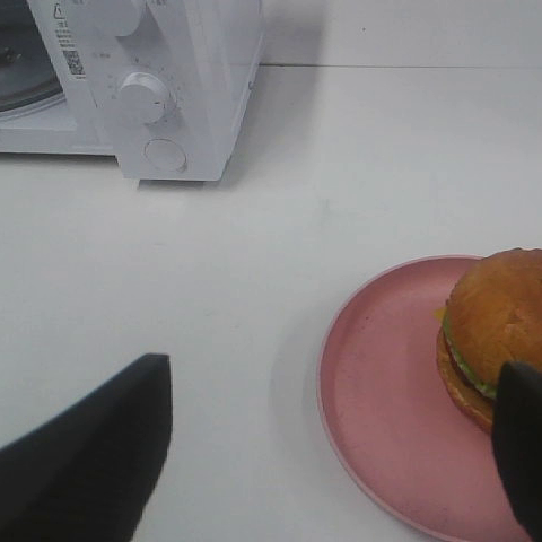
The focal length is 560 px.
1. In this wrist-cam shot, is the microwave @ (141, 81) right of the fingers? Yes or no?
no
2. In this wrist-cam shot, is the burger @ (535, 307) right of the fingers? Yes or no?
yes
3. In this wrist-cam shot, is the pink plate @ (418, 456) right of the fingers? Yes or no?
yes
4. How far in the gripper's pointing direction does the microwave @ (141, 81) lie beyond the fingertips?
approximately 36.5 cm
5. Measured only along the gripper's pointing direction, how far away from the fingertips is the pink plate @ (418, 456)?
approximately 18.0 cm
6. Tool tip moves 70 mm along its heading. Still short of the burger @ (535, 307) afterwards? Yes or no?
yes
